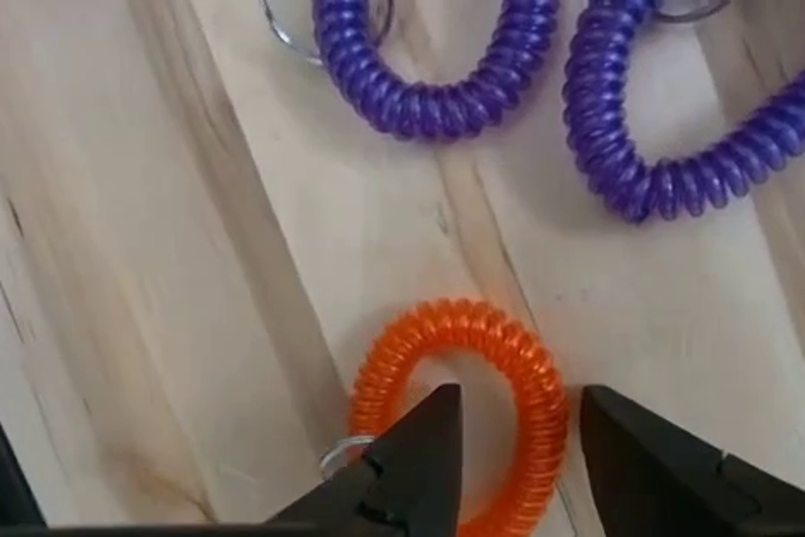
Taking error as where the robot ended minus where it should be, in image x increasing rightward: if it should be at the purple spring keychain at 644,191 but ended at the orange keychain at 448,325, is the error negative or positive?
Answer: negative
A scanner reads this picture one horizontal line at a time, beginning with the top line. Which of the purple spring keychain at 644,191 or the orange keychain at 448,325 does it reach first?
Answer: the purple spring keychain
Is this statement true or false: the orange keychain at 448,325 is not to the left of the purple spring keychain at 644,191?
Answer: false
